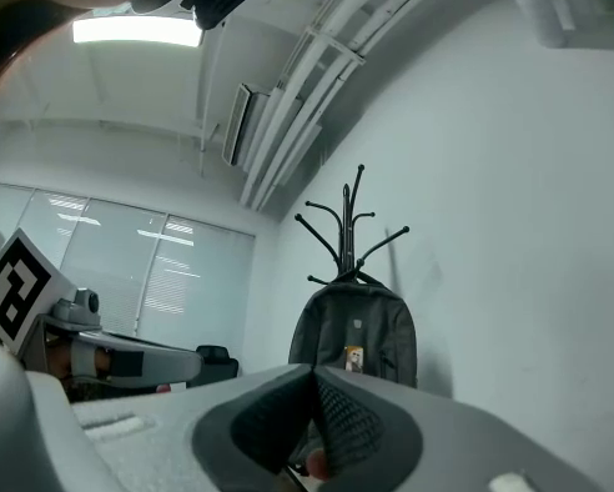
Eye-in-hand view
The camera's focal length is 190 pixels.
Q1. Need the closer of the spot at pixel [286, 207] and the spot at pixel [212, 356] to the camera.
A1. The spot at pixel [212, 356]

Q2. How much is the distance from the spot at pixel [426, 160] to the spot at pixel [427, 361]? I need it in mm. Roughly is fine.
A2. 790 mm

Q3. Order the spot at pixel [427, 361] and the spot at pixel [489, 280] by distance to the camera: which is closest?
A3. The spot at pixel [489, 280]

Q4. Estimate how far the spot at pixel [489, 280] lies from the spot at pixel [206, 207] in the physical scene. I need it in mm. Roughly is fine.
A4. 2630 mm

Q5. Camera-wise, the spot at pixel [426, 160] or the spot at pixel [357, 366], which is closer?
A5. The spot at pixel [357, 366]

Q6. Find the distance between the spot at pixel [206, 207] and the camera. I need it in mm. Roughly is fine.
A6. 2244 mm

